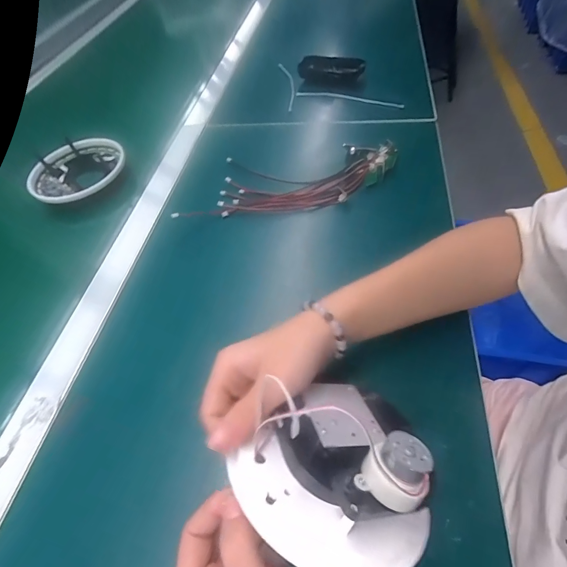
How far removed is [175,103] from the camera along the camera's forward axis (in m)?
1.902

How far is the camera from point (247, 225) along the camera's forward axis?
0.421 meters

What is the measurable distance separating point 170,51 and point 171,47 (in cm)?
2.5

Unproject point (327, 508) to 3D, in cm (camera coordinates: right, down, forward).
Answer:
(2.3, 12.0, 17.9)

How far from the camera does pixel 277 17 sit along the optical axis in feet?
3.941

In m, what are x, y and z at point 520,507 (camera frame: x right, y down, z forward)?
(0.213, 0.201, 0.302)

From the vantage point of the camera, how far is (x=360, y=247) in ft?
1.411

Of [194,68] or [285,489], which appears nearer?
[285,489]

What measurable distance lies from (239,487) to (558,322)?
10.75 inches

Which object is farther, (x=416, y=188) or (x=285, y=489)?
(x=416, y=188)

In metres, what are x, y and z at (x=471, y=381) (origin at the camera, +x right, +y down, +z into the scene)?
(0.150, 0.078, 0.267)

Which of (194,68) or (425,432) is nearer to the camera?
(425,432)

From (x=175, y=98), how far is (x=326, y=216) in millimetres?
1865

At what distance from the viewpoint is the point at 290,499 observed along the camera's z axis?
17.8 cm

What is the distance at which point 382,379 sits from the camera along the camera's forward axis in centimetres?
28.7

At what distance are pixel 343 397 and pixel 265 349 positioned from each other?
0.197 feet

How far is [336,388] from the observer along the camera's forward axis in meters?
0.227

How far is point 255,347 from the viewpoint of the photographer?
0.725ft

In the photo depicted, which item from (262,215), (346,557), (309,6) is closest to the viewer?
(346,557)

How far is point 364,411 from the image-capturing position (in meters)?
0.215

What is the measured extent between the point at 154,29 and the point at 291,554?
1.977 m

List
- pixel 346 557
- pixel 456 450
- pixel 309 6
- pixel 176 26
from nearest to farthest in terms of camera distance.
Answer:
pixel 346 557
pixel 456 450
pixel 309 6
pixel 176 26

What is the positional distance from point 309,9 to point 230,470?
4.597 ft
